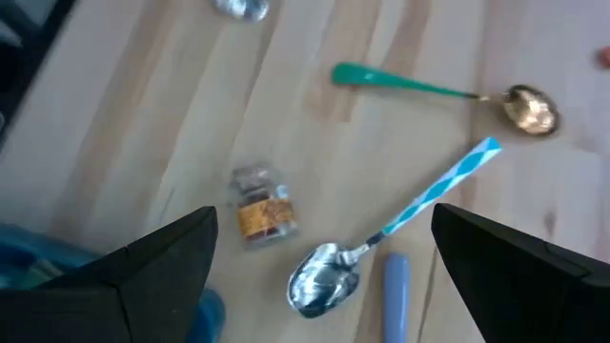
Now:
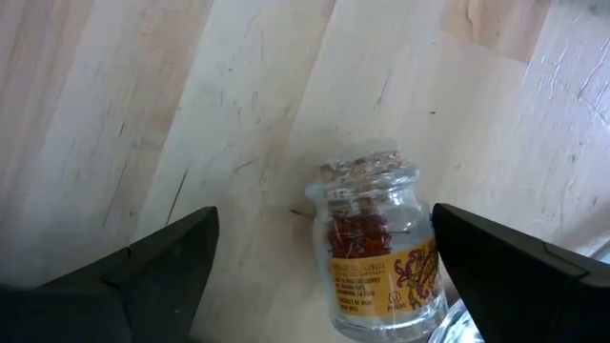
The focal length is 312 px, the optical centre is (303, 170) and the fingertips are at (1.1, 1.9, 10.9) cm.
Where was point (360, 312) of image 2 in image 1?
[248, 232]
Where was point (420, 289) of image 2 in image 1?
[275, 218]
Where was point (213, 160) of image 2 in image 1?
[188, 182]
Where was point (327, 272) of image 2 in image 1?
[237, 219]
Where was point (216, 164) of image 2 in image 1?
[189, 184]
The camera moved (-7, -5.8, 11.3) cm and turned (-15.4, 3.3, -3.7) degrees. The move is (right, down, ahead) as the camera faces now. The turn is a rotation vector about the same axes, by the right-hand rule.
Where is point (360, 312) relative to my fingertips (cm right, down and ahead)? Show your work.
Same point in image 1: (248, 232)
Lens distortion: small
Without the rotation = (248, 232) rotated by (15.4, -3.3, 3.7) degrees = (229, 143)
Shift in y = 143 - 312 = -169 px
Pixels from centre = 143 - 170 = -27 px
Depth = (focal length · move down - pixels from centre · move ahead) / shift = (312 · (-5.8) - (-27) · 11.3) / (-169) = (-1809.6 - (-305.1)) / (-169) = -1504.5 / (-169) = 8.9 cm
Right of the camera = (x - centre x) · depth / focal length = (360 - 303) · 8.9 / 312 = 1.6 cm
Down from the camera = (y - centre y) · depth / focal length = (312 - 170) · 8.9 / 312 = 4.1 cm
Offset = (right, down, depth) - fingertips = (1.6, 4.1, 8.9) - (1.1, 1.9, 10.9) = (0.5, 2.2, -2.0) cm
Would the fingertips close on that exact spot? maybe
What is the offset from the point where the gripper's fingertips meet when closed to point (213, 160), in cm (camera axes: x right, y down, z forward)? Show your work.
Same point in image 1: (188, 182)
Lens distortion: small
Without the rotation = (188, 182) rotated by (15.4, -3.3, 3.7) degrees = (165, 88)
Shift in y = 88 - 160 = -72 px
Pixels from centre = 88 - 170 = -82 px
Depth = (focal length · move down - pixels from centre · move ahead) / shift = (312 · (-5.8) - (-82) · 11.3) / (-72) = (-1809.6 - (-926.6)) / (-72) = -883 / (-72) = 12.3 cm
Right of the camera = (x - centre x) · depth / focal length = (213 - 303) · 12.3 / 312 = -3.5 cm
Down from the camera = (y - centre y) · depth / focal length = (160 - 170) · 12.3 / 312 = -0.4 cm
Offset = (right, down, depth) - fingertips = (-3.5, -0.4, 12.3) - (1.1, 1.9, 10.9) = (-4.6, -2.3, 1.4) cm
Would the fingertips close on that exact spot? no
